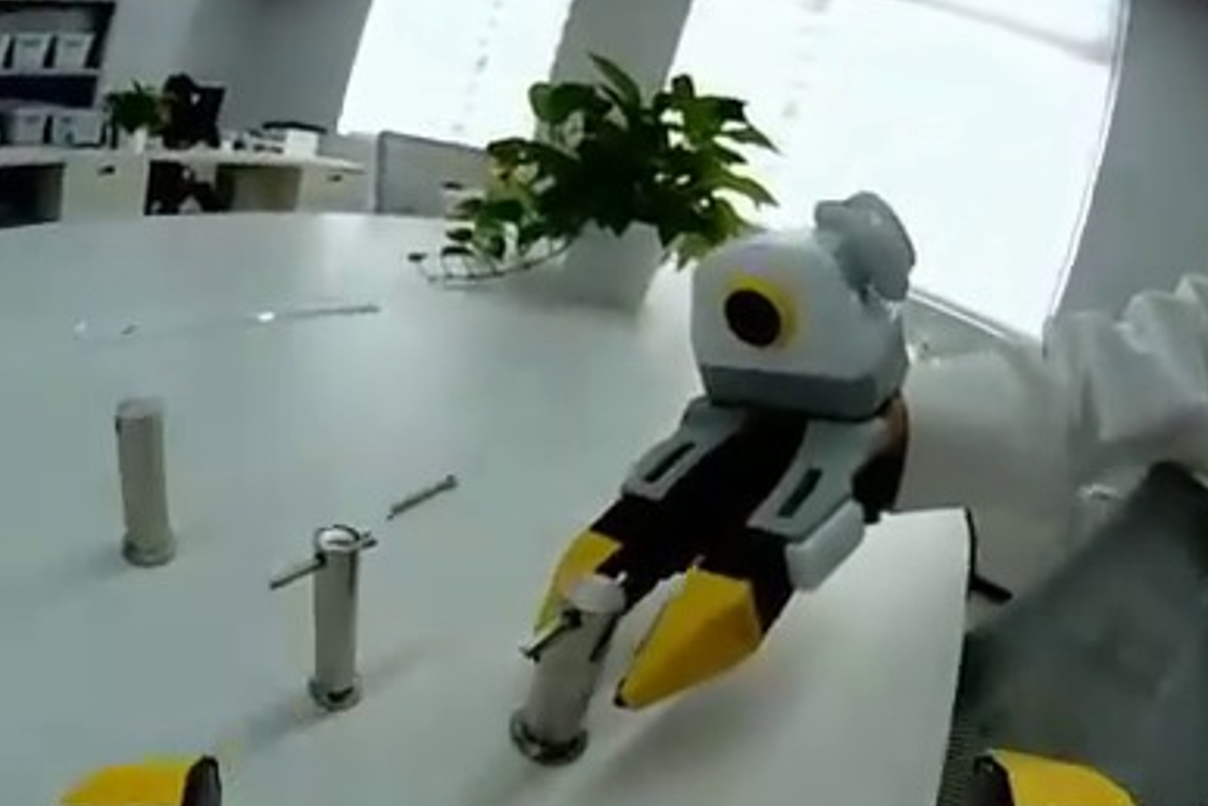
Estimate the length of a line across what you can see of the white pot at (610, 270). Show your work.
Physical size ≈ 13.4 cm
Edge pixels: (563, 268), (657, 268)
Apparent size = 657 - 563 = 94 px
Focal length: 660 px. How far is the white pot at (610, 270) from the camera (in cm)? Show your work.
Distance = focal length · physical size / apparent size = 660 · 13.4 / 94 = 94.1 cm
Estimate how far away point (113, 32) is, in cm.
311.4
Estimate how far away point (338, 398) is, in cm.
41.3
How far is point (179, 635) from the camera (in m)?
0.201
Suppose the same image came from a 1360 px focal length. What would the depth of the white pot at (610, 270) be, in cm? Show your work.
Distance = focal length · physical size / apparent size = 1360 · 13.4 / 94 = 193.9 cm
